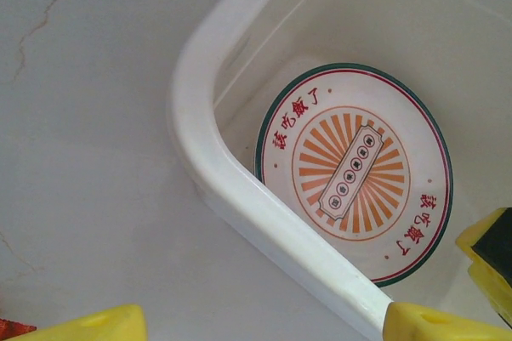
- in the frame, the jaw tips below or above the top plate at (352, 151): below
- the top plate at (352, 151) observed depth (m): 0.280
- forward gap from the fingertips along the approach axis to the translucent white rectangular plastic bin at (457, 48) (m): 0.192
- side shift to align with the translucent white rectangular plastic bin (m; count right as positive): 0.140
